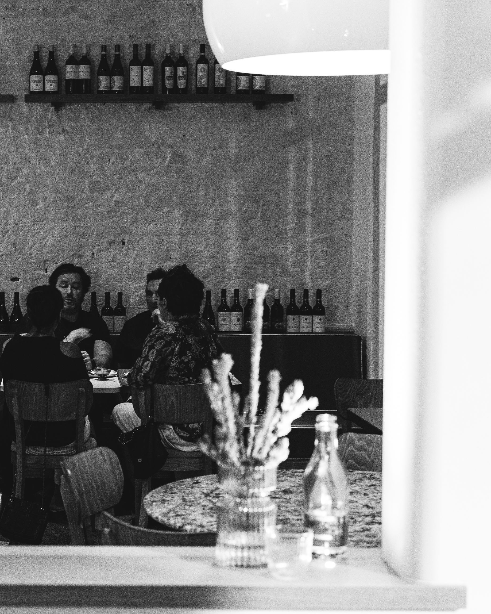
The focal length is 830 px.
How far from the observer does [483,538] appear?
1285mm

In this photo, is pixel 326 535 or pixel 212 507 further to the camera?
pixel 212 507

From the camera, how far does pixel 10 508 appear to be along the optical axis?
2.90m

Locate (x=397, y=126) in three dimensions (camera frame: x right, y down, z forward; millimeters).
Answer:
(242, -289, 1338)

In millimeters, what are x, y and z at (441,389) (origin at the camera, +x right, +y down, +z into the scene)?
(302, 127, 1291)

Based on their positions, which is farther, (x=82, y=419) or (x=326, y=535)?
(x=82, y=419)

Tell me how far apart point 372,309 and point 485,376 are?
4.36 metres

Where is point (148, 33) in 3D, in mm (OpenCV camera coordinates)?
(-693, -1961, 5980)

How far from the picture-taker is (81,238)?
6069mm

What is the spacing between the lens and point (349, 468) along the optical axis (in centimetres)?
280

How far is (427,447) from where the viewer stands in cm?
129

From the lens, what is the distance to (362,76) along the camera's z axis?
581 cm

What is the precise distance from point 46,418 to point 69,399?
0.42 feet

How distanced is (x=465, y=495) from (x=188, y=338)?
7.91 feet

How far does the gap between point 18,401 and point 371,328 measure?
2784 millimetres

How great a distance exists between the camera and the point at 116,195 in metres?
6.06

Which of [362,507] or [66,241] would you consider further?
[66,241]

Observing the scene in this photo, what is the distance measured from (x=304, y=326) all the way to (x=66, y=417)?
2585 millimetres

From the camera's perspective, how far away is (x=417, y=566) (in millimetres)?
1294

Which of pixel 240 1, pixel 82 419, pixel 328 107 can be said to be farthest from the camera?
pixel 328 107

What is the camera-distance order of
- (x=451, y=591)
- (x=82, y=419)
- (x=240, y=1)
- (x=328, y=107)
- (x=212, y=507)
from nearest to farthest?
(x=451, y=591), (x=240, y=1), (x=212, y=507), (x=82, y=419), (x=328, y=107)

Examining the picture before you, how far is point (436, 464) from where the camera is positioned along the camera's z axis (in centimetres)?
129

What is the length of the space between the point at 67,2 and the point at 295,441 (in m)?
3.49
